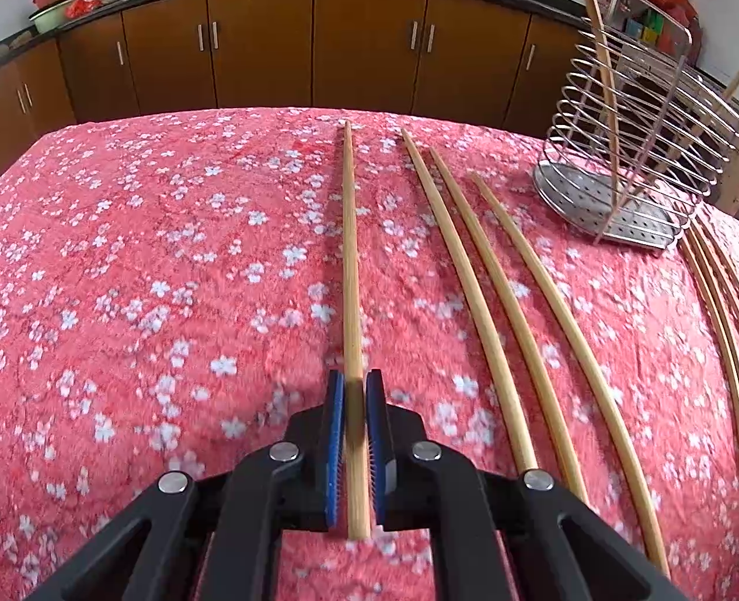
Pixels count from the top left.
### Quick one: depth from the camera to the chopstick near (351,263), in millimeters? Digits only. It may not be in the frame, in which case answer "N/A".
165

